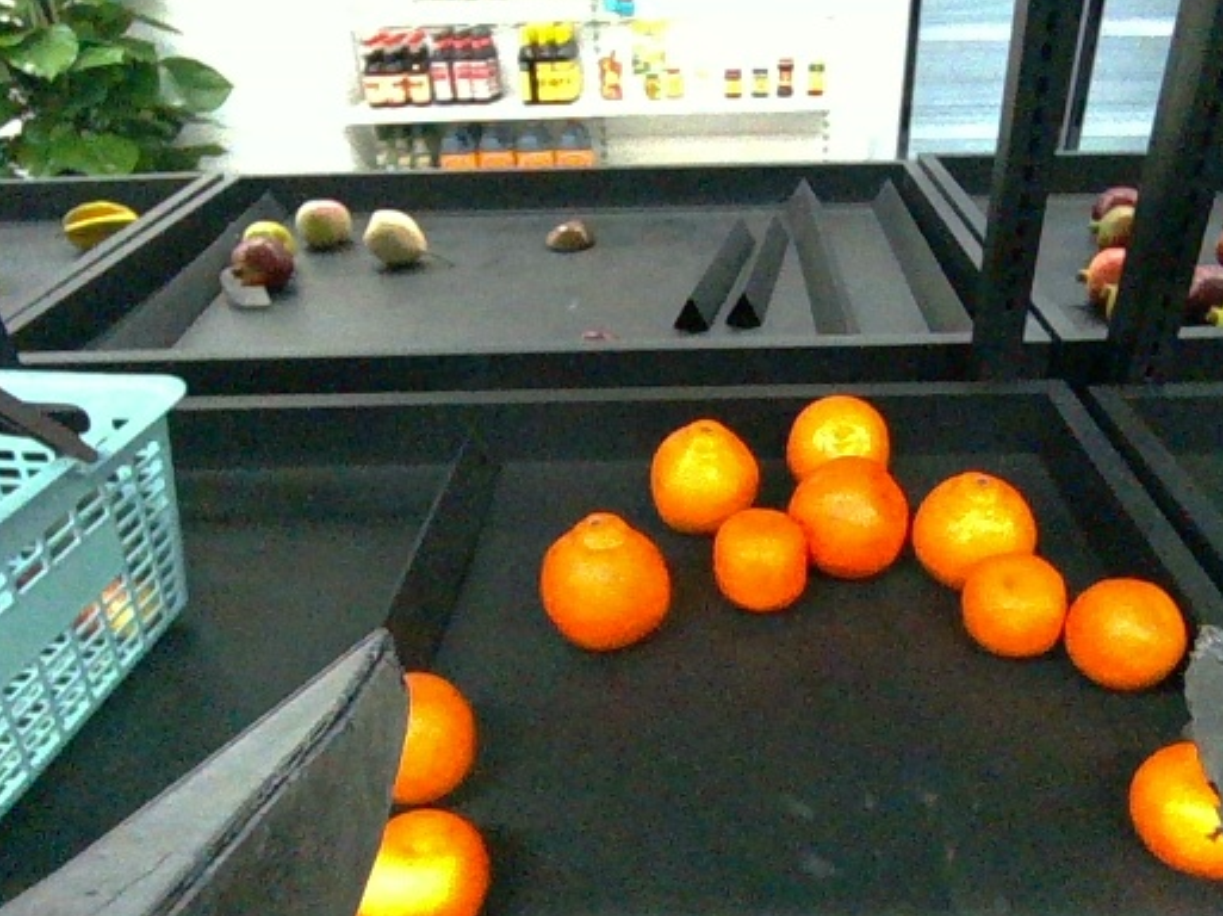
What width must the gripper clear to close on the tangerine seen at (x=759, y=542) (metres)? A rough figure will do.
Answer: 0.07m.
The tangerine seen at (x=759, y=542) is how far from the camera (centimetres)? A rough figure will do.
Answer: 73cm.
